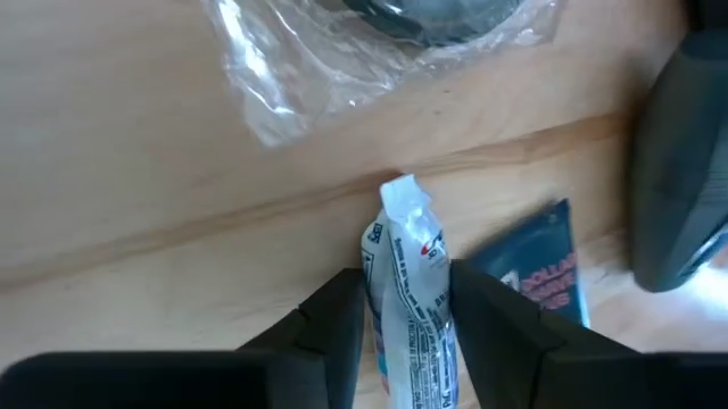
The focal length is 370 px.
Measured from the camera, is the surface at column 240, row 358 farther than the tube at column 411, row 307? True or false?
False.
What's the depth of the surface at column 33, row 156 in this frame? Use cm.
6.3 cm.
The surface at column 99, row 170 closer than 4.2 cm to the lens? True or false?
False.
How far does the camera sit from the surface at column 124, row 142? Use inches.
2.6 in.
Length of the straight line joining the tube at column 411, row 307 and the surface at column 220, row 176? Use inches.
2.3 in.
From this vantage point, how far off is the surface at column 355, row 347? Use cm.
9.3 cm.
